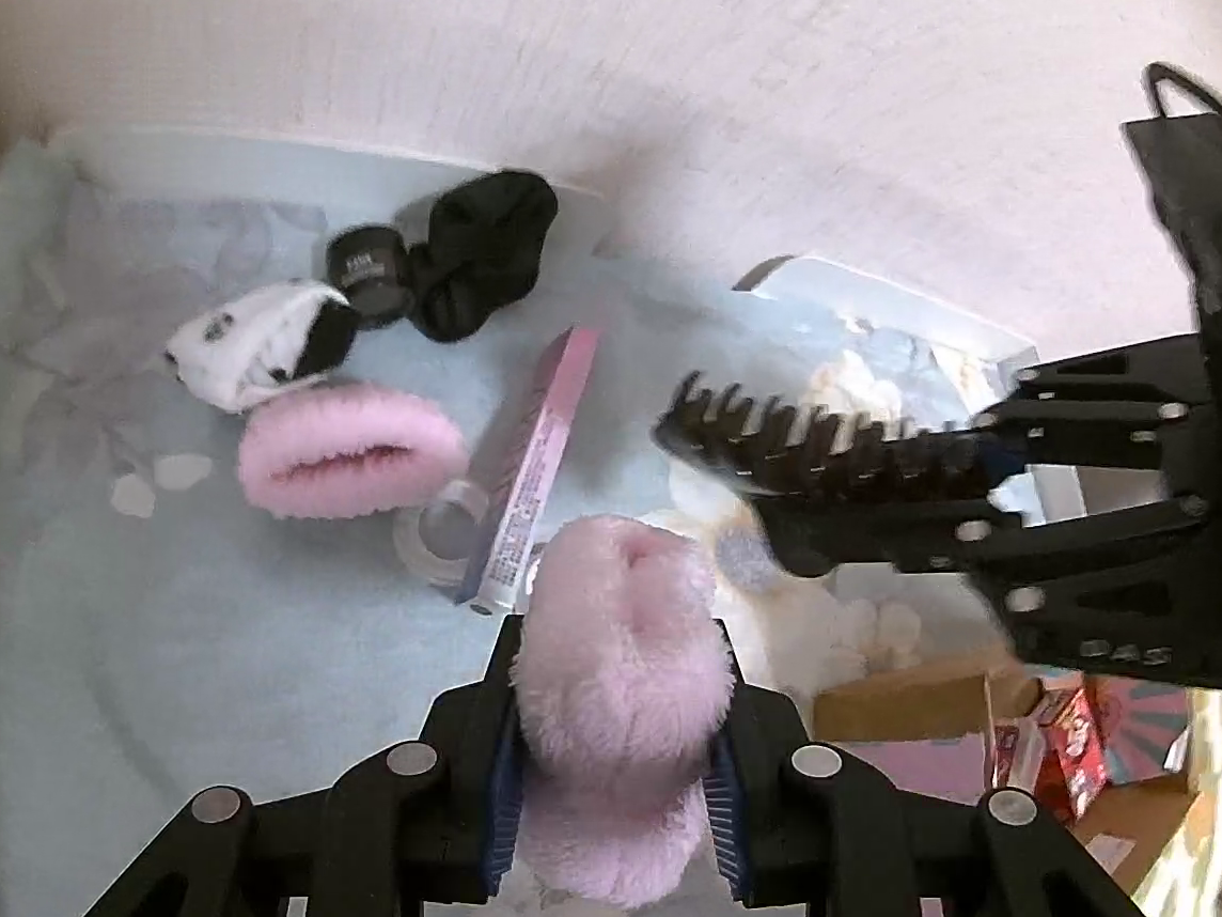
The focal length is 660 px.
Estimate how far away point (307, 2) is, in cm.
17.6
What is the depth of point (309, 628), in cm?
22.0
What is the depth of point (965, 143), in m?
0.268
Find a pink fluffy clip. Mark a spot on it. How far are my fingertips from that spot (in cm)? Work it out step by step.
Where the fingertips would meet: at (608, 675), depth ≈ 13.1 cm
Pink fluffy clip: at (623, 672), depth ≈ 9.5 cm
Forward = object depth - fingertip depth = 9.5 - 13.1 = -3.6 cm
Right of the fingertips ≈ 0.2 cm
Down from the fingertips ≈ -1.0 cm
Straight-line distance = sqrt(forward^2 + right^2 + down^2) = sqrt((-3.6)^2 + 0.2^2 + (-1.0)^2) = 3.7 cm
